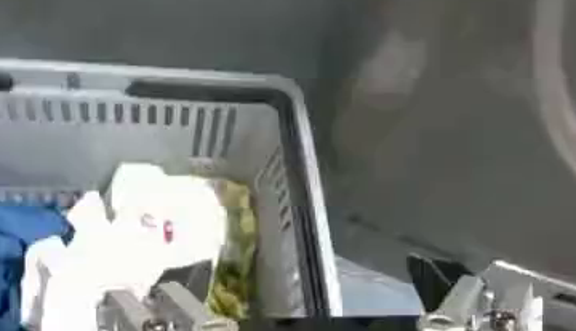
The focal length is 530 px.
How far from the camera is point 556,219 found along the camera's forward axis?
0.492m

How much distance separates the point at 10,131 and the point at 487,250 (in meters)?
0.491

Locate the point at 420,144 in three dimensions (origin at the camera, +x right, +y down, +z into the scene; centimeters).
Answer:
(11.6, -1.8, 46.1)

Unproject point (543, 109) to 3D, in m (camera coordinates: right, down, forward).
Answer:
(0.194, -0.043, 0.397)

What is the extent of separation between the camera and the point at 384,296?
65.8 cm

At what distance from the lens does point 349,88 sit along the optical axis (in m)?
0.475

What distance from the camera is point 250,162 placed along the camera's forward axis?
554mm

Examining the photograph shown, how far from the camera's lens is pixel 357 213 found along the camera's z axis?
575 millimetres

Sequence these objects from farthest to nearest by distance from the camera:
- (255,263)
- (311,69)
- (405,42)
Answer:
1. (311,69)
2. (255,263)
3. (405,42)

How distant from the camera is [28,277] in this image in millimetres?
470

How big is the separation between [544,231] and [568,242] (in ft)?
0.100

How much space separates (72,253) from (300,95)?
0.253 m

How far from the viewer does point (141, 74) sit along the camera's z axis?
0.468 m

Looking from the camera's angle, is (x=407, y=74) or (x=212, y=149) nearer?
(x=407, y=74)

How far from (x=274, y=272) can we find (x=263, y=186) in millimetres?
97

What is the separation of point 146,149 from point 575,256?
1.474 feet

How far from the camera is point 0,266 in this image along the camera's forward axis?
0.475 metres

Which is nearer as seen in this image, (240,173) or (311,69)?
(240,173)

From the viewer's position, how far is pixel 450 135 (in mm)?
443

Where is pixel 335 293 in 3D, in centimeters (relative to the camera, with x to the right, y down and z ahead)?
(3.5, 9.4, 39.4)

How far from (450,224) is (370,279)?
0.162 m

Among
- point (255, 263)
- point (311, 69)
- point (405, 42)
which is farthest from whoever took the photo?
point (311, 69)

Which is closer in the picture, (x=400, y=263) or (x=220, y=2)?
(x=400, y=263)
